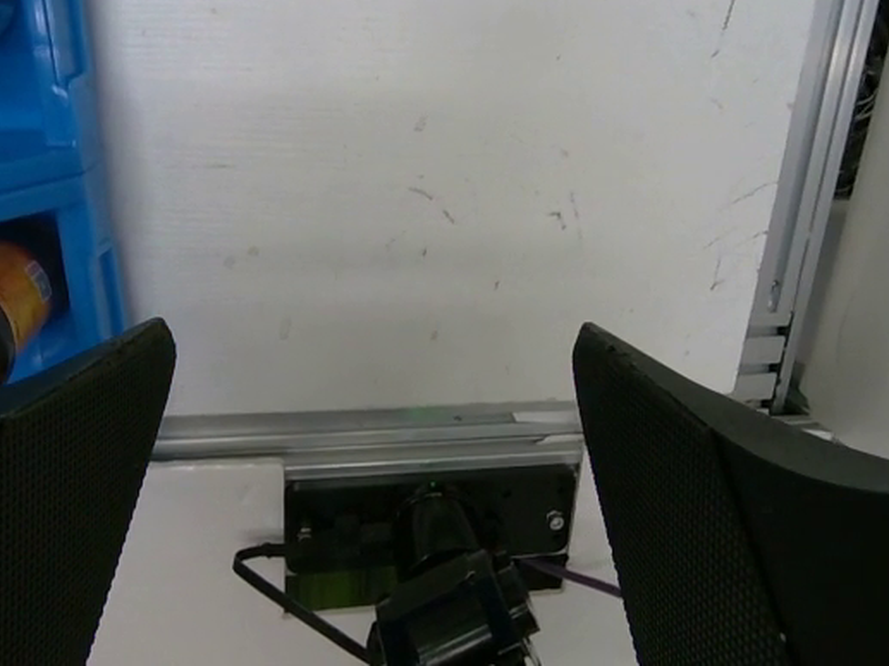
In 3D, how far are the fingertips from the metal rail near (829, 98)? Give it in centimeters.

Looks like 42.1 cm.

